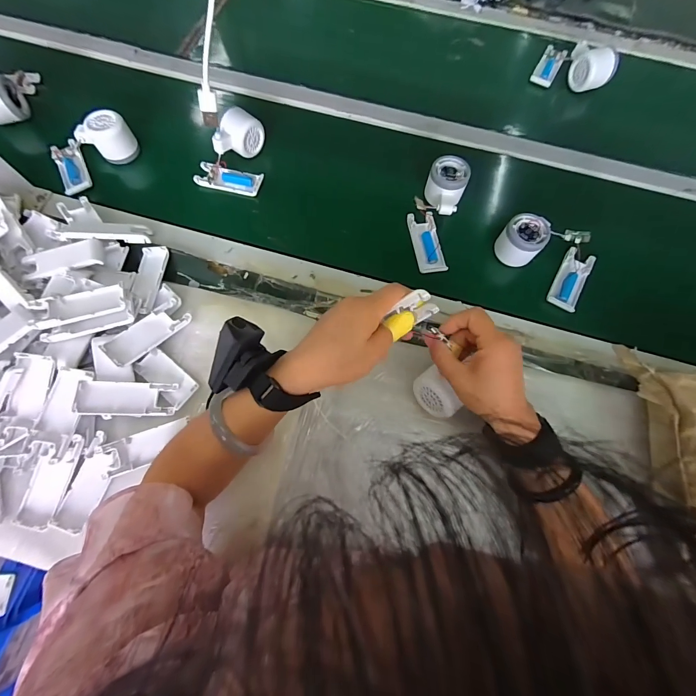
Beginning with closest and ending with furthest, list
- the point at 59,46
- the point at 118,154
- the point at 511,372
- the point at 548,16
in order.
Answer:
the point at 511,372, the point at 118,154, the point at 59,46, the point at 548,16

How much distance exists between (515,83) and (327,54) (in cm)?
39.1

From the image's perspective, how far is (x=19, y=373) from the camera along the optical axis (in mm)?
380

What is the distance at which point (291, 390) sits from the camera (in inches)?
10.91

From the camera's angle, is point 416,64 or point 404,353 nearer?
point 404,353

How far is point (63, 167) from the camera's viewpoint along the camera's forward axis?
52.7 cm

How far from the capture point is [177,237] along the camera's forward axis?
500mm

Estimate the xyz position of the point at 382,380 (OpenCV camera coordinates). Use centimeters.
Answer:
(4.3, 4.1, 41.6)

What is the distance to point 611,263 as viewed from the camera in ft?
2.263

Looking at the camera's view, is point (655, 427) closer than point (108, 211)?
Yes

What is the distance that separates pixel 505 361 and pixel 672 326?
0.534 m

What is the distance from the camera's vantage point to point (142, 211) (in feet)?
1.964

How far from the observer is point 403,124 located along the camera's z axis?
0.573 m

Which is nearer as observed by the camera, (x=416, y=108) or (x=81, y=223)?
(x=81, y=223)

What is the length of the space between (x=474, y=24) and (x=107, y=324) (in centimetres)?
90.4

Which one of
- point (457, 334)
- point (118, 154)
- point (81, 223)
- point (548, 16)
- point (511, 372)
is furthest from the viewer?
point (548, 16)

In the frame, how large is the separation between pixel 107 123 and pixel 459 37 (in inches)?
26.61

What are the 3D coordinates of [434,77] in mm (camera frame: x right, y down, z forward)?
(175, -546, 669)

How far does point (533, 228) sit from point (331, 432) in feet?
1.298

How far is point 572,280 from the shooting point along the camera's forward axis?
476 mm

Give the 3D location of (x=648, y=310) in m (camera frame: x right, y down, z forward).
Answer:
(0.581, -0.073, 0.641)

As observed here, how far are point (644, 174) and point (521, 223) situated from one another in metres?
0.289

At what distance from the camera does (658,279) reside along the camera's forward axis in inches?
24.29
